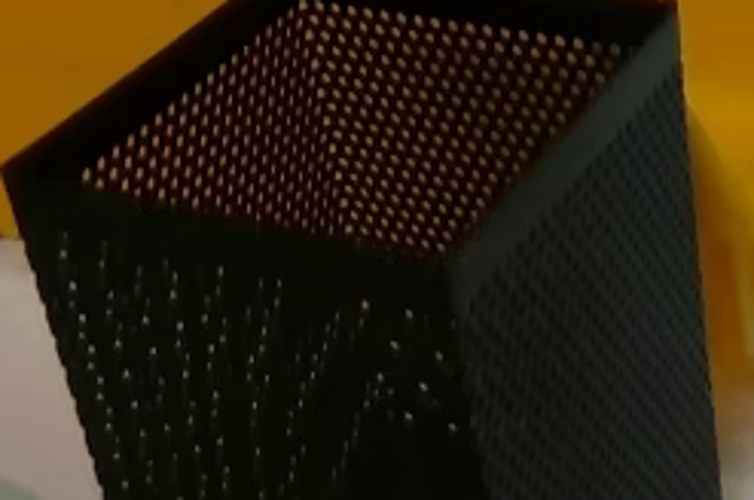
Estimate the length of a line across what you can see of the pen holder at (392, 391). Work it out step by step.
True size ≈ 9.8 cm
Edge pixels: (83, 431), (709, 374)
Size in the image = √((709 − 83)² + (431 − 374)²) = 629 px
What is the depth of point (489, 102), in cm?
30.1
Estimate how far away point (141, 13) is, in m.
0.363
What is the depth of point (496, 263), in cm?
23.5
